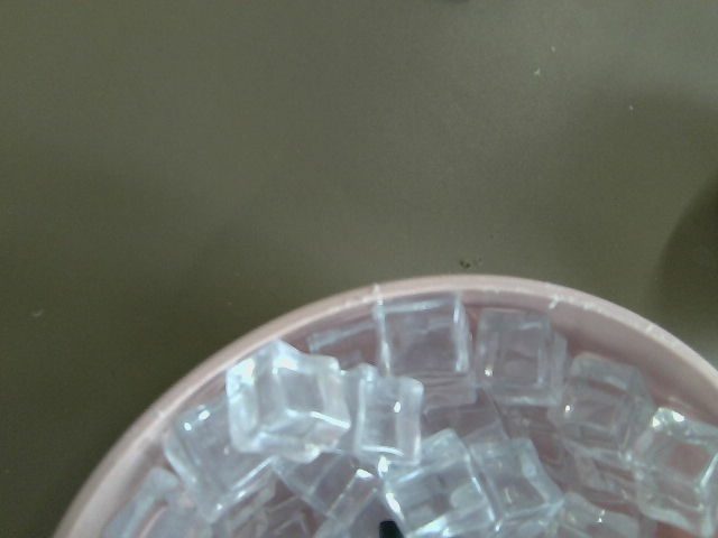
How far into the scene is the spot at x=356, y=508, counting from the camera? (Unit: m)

0.159 m.

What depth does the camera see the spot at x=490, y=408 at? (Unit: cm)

The depth is 15.6 cm.

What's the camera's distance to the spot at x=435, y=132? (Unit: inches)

I'd say 8.7 in.

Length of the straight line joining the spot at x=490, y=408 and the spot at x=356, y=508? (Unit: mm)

Close to 51 mm.

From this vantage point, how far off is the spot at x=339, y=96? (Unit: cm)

Roughly 21.4 cm.

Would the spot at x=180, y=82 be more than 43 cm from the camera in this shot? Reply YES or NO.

NO.

